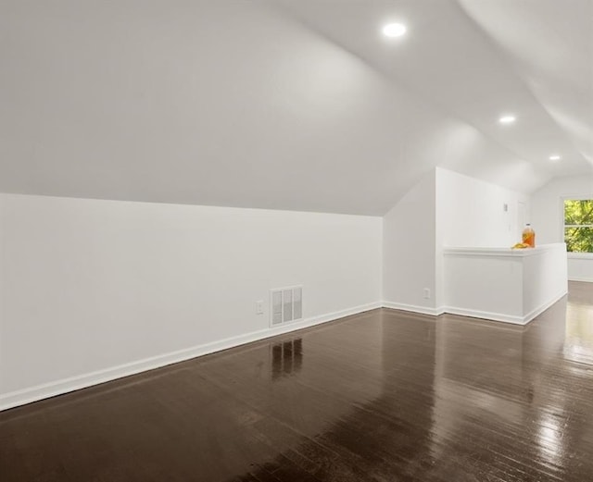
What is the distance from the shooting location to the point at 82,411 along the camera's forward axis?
7.64 feet

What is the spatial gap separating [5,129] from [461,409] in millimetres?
3149

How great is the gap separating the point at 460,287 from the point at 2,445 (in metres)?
4.92

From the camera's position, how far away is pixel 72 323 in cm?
264

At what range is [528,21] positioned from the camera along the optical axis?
209 cm

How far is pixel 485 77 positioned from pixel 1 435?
14.0ft

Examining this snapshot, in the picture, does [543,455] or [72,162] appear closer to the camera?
[543,455]

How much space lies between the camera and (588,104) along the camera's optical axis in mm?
3320

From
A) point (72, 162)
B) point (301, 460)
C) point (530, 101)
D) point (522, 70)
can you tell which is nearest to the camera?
point (301, 460)

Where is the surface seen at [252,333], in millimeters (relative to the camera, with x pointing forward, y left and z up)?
(3811, 457, -962)

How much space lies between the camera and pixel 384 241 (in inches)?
219

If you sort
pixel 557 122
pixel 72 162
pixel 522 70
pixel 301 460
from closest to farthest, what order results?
pixel 301 460 < pixel 72 162 < pixel 522 70 < pixel 557 122

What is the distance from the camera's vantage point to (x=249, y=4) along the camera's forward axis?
6.77 ft

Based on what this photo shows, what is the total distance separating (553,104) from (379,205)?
7.37 feet

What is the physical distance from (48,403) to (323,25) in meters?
3.07

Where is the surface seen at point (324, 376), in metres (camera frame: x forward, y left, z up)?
(2.86, -0.22, -1.06)

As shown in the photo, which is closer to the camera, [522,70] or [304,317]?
[522,70]

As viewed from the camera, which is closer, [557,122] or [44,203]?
[44,203]

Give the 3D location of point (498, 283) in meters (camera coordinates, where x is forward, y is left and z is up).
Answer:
(4.67, -2.58, -0.54)

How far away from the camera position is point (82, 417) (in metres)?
2.25

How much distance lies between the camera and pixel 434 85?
3.28 meters

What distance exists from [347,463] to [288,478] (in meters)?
0.30

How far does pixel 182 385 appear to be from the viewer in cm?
271
